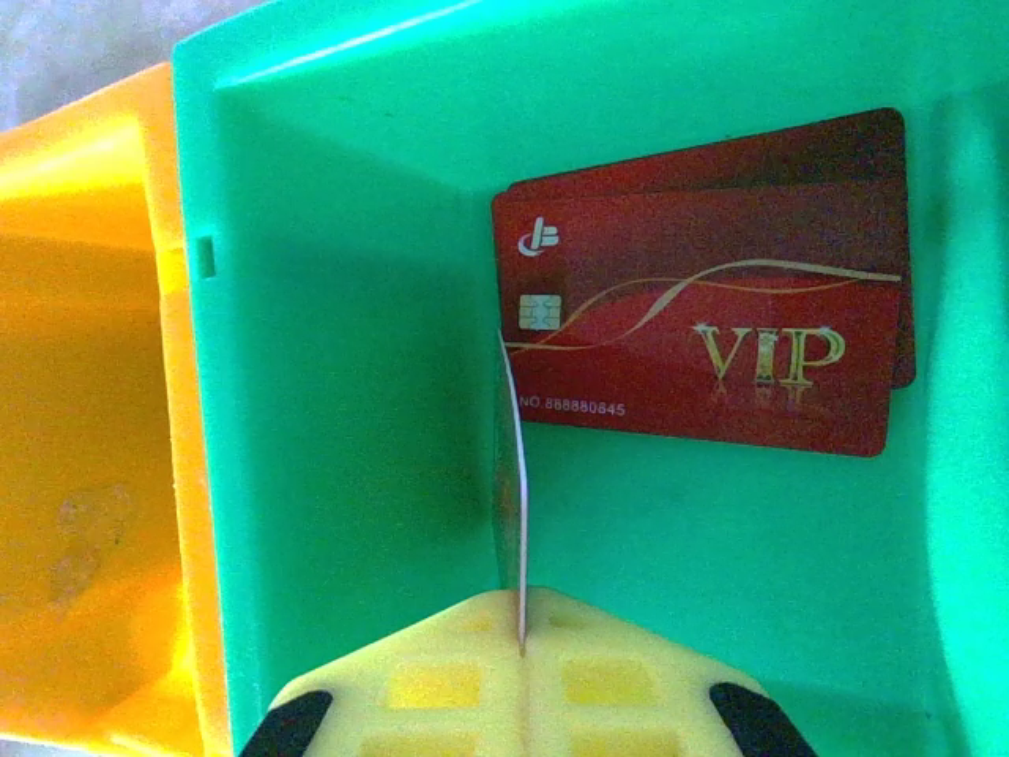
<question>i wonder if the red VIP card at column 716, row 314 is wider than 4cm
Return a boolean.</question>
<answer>True</answer>
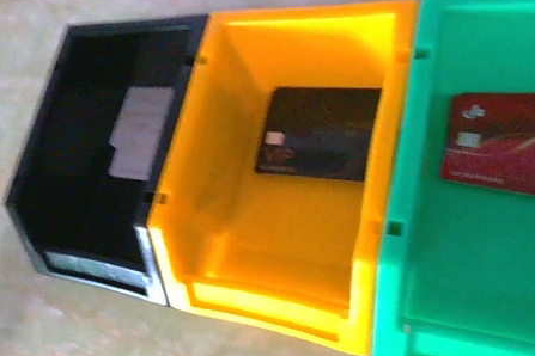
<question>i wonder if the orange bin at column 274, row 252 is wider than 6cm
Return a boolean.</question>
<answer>True</answer>
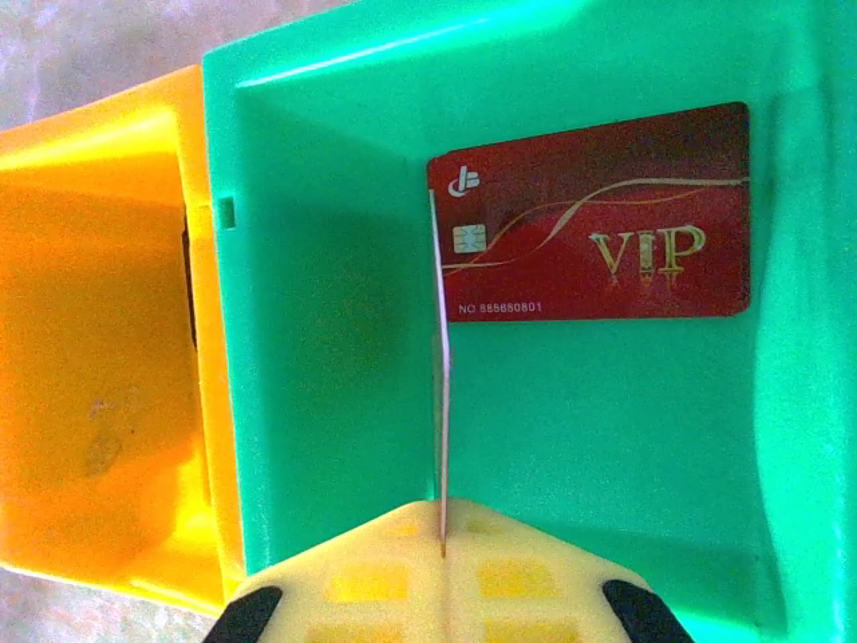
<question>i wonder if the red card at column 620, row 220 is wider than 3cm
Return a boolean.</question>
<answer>True</answer>
